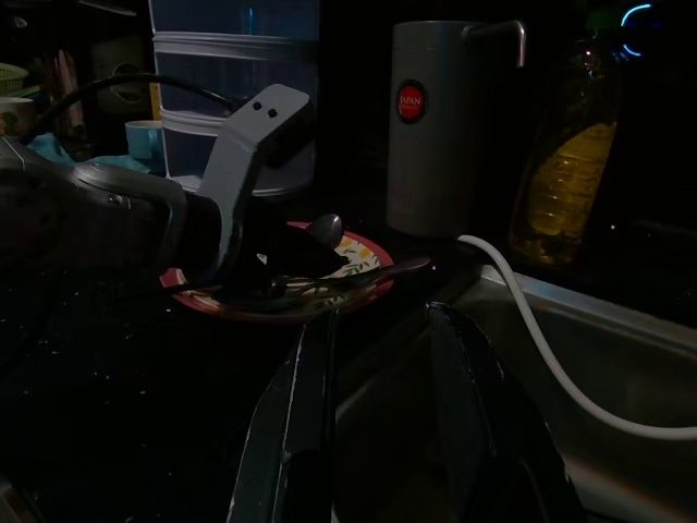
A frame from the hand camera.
Could you estimate how far the spot at pixel (264,125) is from the camera (millimeters)? Number only. 269
The spot at pixel (509,327) is it farther from camera than the spot at pixel (475,374)? Reply YES or NO. YES
Could you tell me how far apart the spot at pixel (509,327) and the spot at pixel (127,246) really are (millimeters)? Number only. 386
Estimate the real-world distance between the spot at pixel (643,375) and the spot at pixel (475,374). Report lengths in millimeters. Number only. 459
Let me check the distance from the spot at pixel (178,239) to the spot at pixel (599,38). Report lengths in millimeters. Number only. 432
Depth estimate for the spot at pixel (178,239), please. Report lengths in millimeters. Number only. 264
Quick one: depth of the spot at pixel (643,375) (millimeters)? Number only. 435
Range to the spot at pixel (127,246) (millimeters)? Number only. 246
